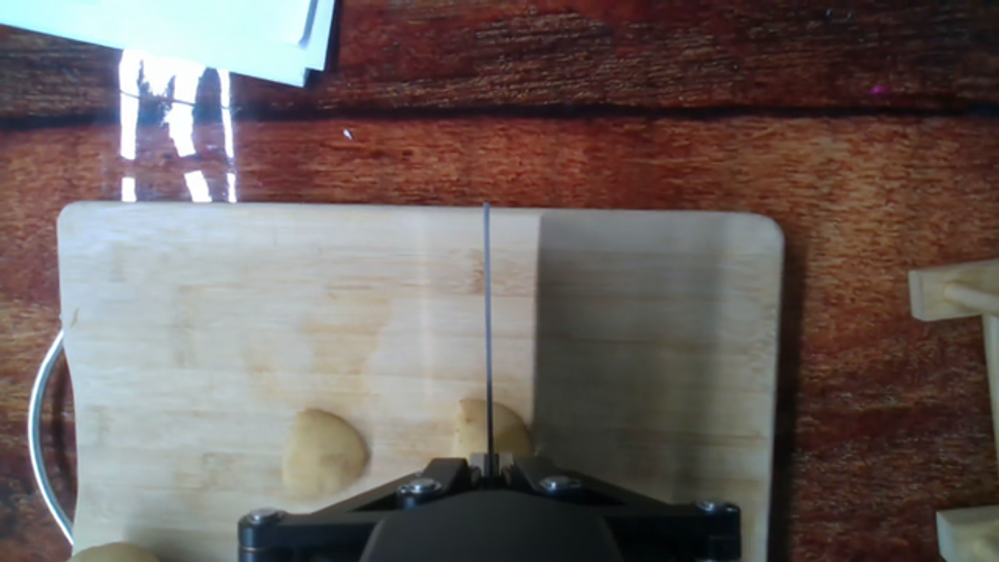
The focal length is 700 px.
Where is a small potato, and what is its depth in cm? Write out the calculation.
Location: (323, 451)
Edge pixels: (313, 497), (337, 417)
Size in the image = √((337 − 313)² + (497 − 417)²) = 84 px
True size ≈ 3.8 cm
Depth = focal length × true size ÷ size in the image = 700 × 3.8 ÷ 84 = 31.7 cm
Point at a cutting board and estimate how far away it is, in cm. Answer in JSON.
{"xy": [255, 313], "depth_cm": 33.0}
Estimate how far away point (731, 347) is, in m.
0.309
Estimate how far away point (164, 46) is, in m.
0.339
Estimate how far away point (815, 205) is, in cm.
31.6
